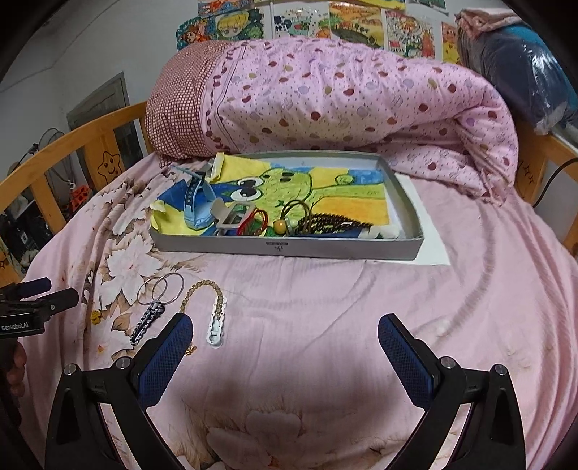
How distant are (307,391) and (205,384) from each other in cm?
8.3

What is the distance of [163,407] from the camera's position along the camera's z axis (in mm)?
132

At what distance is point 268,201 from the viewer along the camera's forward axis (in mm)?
342

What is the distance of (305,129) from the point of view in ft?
1.214

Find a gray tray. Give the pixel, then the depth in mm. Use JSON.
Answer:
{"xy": [289, 250], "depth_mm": 243}

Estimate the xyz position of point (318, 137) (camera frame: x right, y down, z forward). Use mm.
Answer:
(65, -220, 383)

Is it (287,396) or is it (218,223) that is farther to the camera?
(218,223)

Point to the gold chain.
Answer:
(206, 282)

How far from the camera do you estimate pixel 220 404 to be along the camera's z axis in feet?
0.459

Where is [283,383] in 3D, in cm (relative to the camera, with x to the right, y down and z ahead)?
(-0.2, 10.2, 15.3)

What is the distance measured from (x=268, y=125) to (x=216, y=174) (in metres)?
0.141

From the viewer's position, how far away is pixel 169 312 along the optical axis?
0.205 meters

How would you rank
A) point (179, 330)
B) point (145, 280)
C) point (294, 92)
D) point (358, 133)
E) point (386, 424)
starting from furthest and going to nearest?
1. point (358, 133)
2. point (294, 92)
3. point (145, 280)
4. point (386, 424)
5. point (179, 330)

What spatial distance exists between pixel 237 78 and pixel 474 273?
21.69 inches

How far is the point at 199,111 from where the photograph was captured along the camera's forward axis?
391mm

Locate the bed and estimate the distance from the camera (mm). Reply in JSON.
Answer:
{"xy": [325, 307], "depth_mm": 201}

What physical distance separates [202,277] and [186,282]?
0.063 feet

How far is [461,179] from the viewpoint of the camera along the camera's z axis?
315mm

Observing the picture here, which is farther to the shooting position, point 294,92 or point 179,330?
point 294,92

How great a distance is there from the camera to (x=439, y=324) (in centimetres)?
16.7
